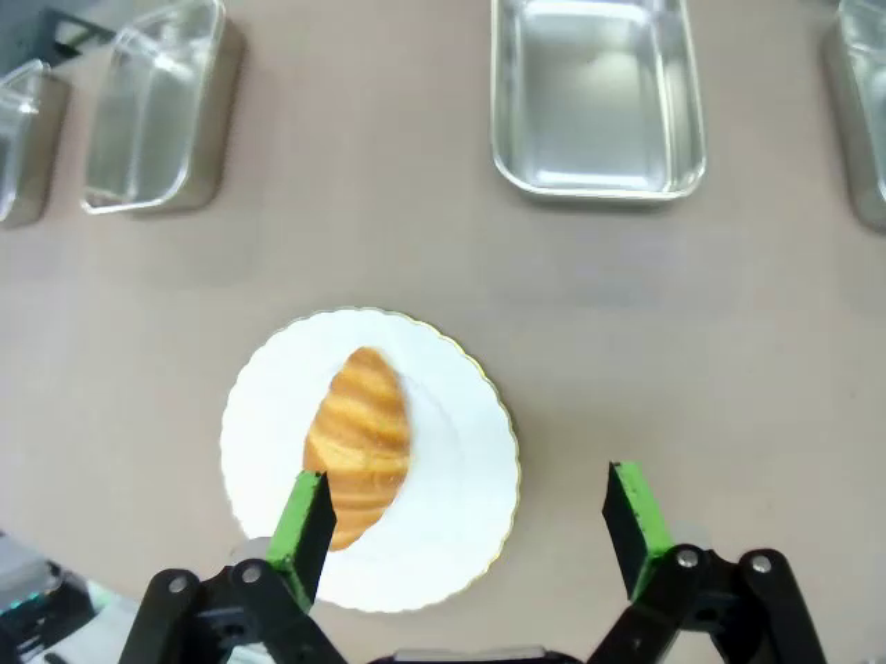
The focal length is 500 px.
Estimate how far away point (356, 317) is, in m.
0.33
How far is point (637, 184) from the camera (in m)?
0.30
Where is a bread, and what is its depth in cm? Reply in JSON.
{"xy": [357, 440], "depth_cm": 30.6}
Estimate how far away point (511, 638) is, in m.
0.33
